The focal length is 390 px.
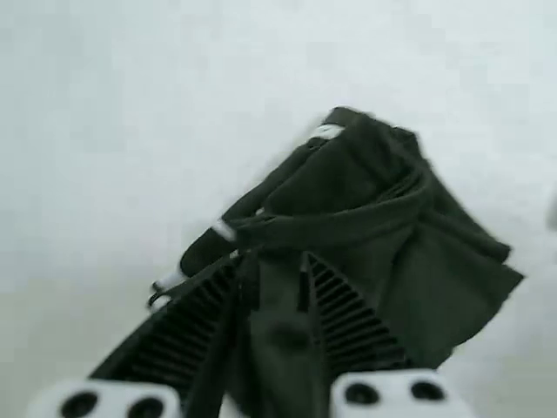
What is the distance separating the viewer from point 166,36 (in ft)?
0.876

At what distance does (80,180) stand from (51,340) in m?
0.100

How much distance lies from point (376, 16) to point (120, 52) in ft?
0.567

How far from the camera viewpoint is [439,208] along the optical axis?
0.740 feet

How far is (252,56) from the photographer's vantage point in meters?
0.261

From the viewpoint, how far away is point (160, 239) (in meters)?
0.248

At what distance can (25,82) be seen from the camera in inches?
10.67

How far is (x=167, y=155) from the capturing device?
255 mm

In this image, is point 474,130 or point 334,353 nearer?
point 334,353

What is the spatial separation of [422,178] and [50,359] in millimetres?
245

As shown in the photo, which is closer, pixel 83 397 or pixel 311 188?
pixel 83 397

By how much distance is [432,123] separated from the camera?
24.6 centimetres

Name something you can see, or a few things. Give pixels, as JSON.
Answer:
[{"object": "black shirt", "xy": [392, 234]}]

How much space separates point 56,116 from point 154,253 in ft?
0.381

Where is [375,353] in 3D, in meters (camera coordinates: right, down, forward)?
(0.021, 0.032, 0.086)

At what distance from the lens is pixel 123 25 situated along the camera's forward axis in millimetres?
271

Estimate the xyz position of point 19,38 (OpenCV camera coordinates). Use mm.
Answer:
(-182, -120, 276)
